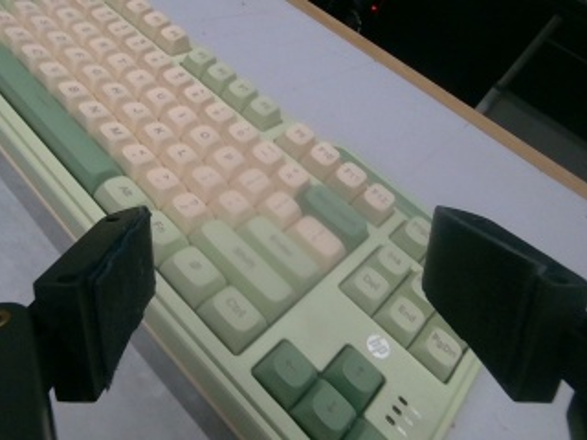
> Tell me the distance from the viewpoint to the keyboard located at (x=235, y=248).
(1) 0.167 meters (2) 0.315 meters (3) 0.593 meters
1
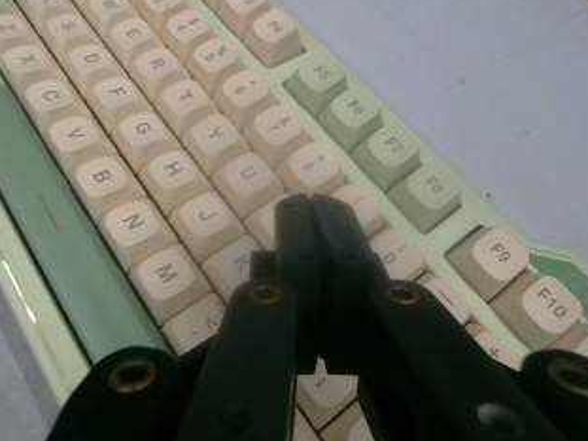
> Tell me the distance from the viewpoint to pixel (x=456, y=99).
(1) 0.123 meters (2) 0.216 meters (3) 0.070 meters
2
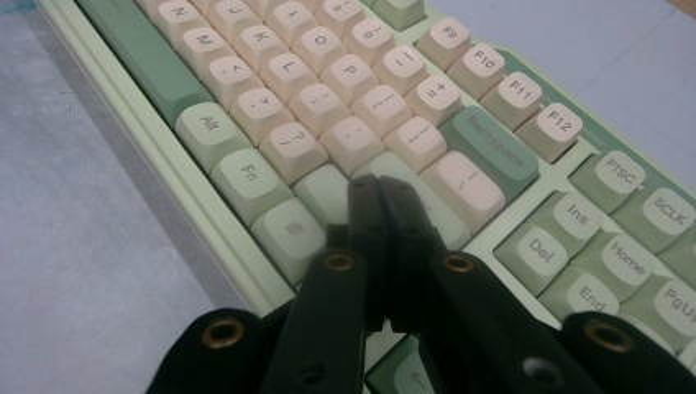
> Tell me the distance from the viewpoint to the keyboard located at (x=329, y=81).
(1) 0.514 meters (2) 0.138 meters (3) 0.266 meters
2
